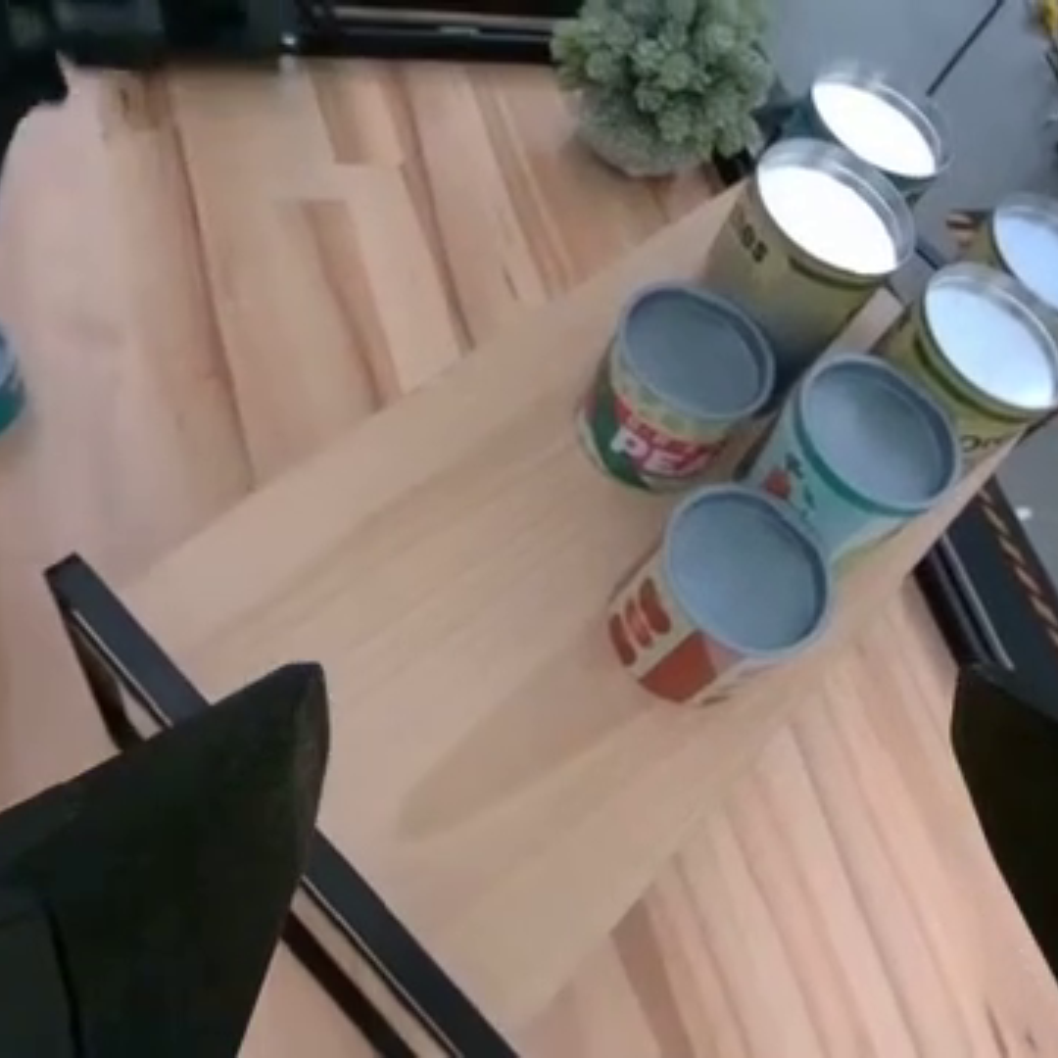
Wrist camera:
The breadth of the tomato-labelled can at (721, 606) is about 56 mm.
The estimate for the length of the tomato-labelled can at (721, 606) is 83 mm.
